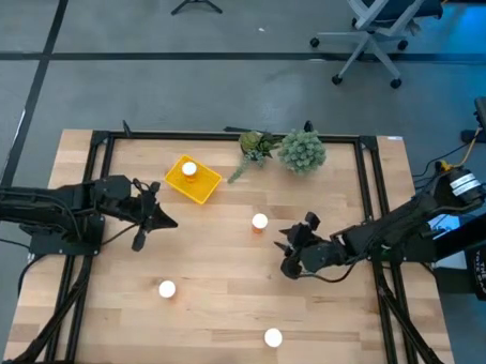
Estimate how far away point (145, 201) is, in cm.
80.3
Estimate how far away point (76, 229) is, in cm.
90.8
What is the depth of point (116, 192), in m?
0.762
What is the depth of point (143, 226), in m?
0.856
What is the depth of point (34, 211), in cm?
86.1
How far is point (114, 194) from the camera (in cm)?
75.8
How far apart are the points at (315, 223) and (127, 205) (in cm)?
50.5
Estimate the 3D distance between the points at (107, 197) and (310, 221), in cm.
53.4
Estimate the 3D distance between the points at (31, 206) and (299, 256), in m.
0.674
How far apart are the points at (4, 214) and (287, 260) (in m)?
0.709
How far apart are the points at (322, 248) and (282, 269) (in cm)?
15.0
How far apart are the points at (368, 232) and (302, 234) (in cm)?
16.3
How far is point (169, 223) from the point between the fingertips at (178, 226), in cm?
2.8
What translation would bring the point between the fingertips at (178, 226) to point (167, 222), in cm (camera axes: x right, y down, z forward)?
-2.8, -1.2, -0.3
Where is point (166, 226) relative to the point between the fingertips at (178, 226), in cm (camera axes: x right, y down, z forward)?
-2.8, -0.2, -2.1
